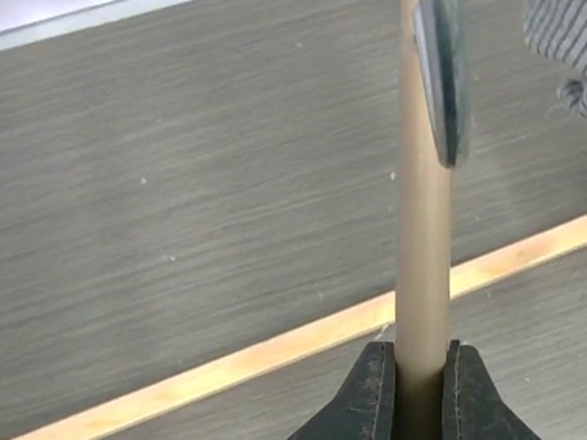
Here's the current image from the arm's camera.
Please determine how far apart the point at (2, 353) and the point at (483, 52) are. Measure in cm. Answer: A string stretched from the point at (2, 353) to the point at (483, 52) would measure 45.5 cm.
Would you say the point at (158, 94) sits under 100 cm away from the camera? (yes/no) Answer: Yes
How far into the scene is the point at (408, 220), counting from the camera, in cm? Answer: The camera sees the point at (408, 220) at a depth of 11.7 cm.
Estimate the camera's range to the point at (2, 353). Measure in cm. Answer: The distance from the camera to the point at (2, 353) comes out to 55.8 cm.
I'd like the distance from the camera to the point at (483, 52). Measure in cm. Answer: The point at (483, 52) has a depth from the camera of 57.1 cm.
